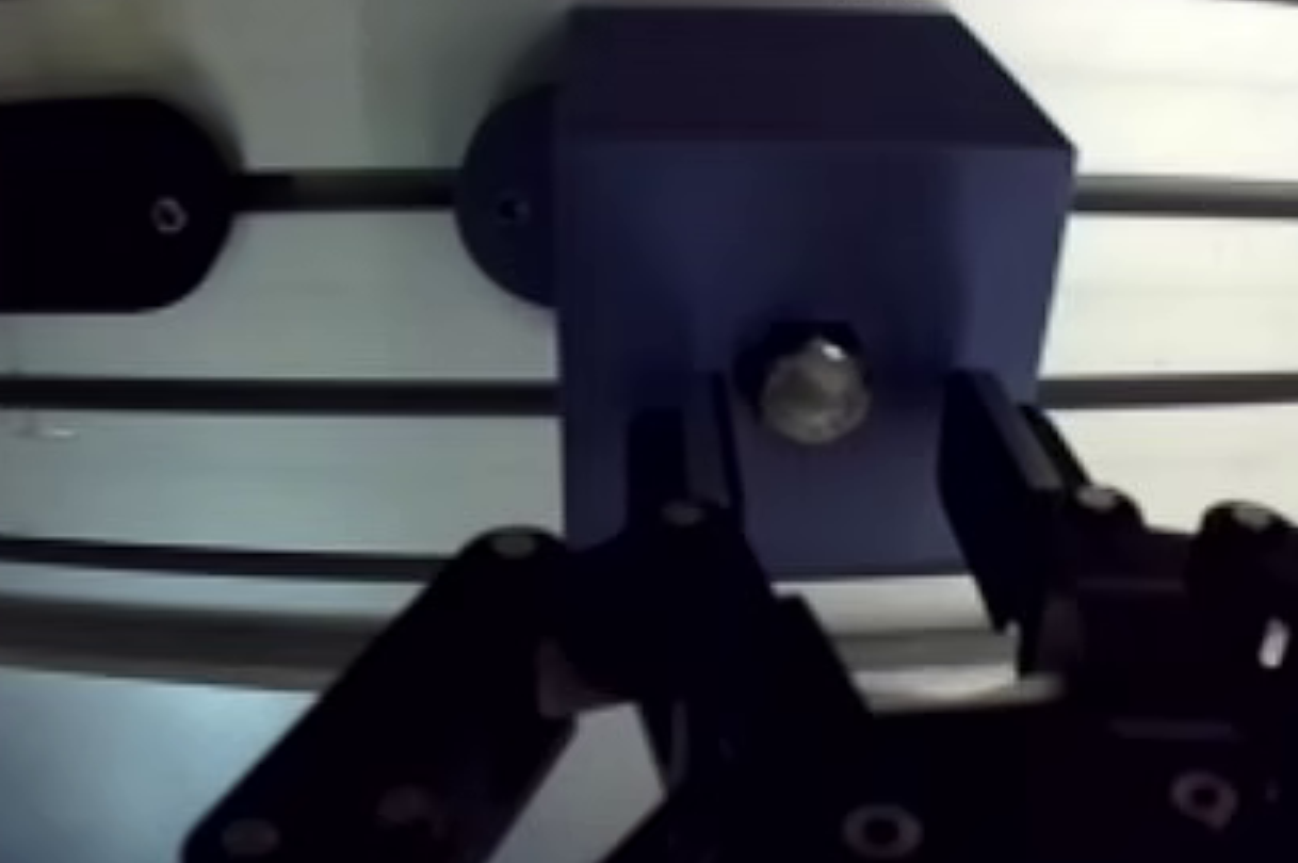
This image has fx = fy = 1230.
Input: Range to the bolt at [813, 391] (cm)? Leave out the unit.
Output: 17.7
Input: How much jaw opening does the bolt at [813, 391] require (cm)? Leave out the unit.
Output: 1.6
